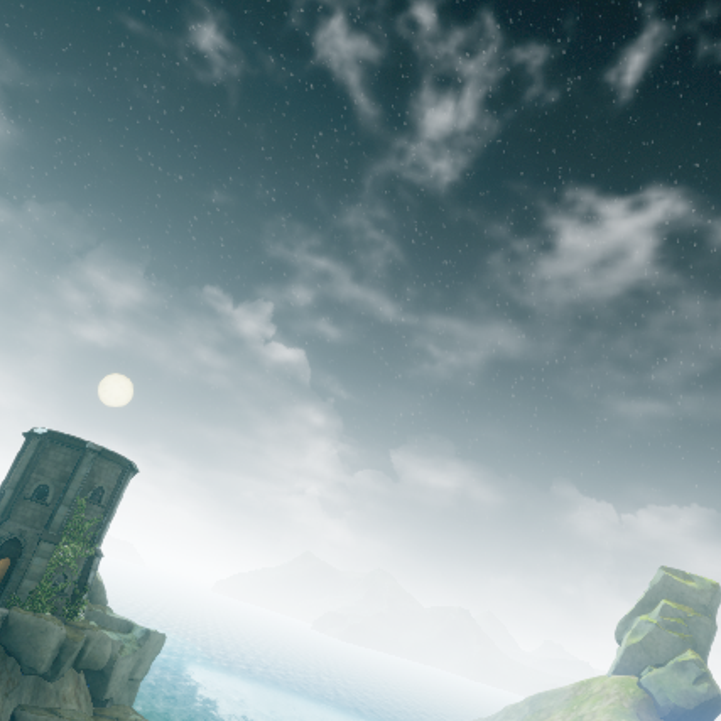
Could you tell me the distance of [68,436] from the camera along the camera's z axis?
3185cm

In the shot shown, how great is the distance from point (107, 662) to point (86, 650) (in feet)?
9.19

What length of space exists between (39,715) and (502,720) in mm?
56161

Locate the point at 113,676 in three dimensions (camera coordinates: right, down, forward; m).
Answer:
(-15.09, 19.34, 31.41)

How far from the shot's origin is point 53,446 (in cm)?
3185

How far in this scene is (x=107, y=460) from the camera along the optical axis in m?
33.0

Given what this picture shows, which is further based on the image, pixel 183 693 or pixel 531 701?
pixel 183 693

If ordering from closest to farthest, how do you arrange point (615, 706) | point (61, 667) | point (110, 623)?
point (61, 667), point (110, 623), point (615, 706)

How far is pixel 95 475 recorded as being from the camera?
32.3m

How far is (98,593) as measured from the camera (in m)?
36.1

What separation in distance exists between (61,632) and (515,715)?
182 ft

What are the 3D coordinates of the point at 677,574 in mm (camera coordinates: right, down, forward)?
(38293, 26257, 65749)

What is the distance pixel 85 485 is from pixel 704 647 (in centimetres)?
6606

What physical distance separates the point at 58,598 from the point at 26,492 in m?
6.40

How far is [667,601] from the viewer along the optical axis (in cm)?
6362

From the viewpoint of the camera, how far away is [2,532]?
96.0 ft

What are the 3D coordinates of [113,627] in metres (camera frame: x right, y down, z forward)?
(-16.54, 17.92, 34.59)

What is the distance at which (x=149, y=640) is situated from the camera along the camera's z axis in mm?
34304

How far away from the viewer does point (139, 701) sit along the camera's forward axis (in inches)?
2767

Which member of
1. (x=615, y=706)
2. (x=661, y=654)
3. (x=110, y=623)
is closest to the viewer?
(x=110, y=623)

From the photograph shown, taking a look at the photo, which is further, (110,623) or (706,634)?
(706,634)

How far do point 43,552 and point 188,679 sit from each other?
6015cm

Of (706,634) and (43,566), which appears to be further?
(706,634)
